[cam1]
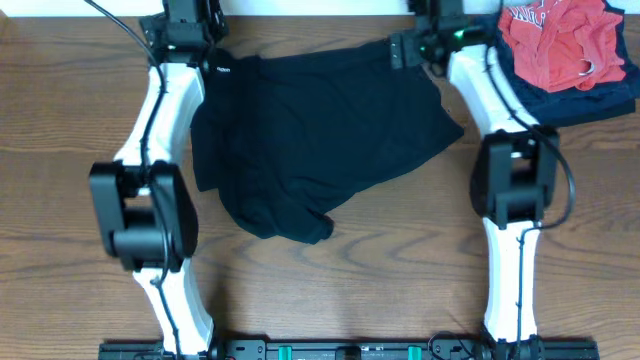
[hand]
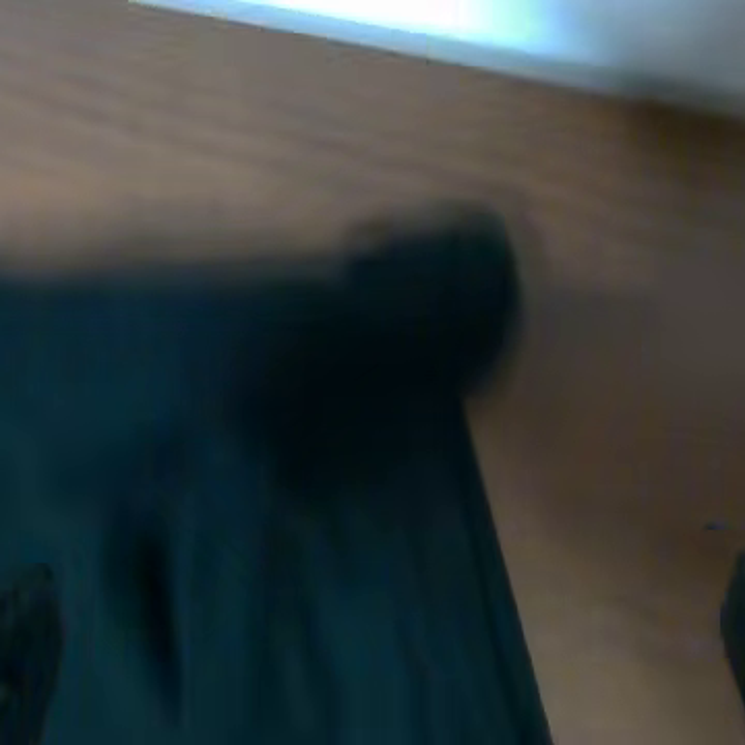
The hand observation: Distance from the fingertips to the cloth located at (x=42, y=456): 5 inches.
